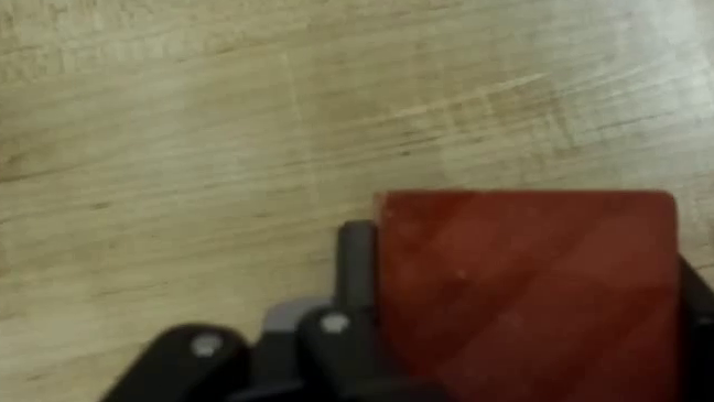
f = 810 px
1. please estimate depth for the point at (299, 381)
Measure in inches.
Somewhere near 4.6 inches.
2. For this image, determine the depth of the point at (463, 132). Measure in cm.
Roughly 23.9 centimetres from the viewpoint.
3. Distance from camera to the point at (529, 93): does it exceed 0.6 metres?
No.
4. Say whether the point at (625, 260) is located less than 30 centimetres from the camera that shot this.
Yes.
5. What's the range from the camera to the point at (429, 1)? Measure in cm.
Maybe 23.8 centimetres.
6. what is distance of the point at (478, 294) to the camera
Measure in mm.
The camera is 129 millimetres from the point at (478, 294).
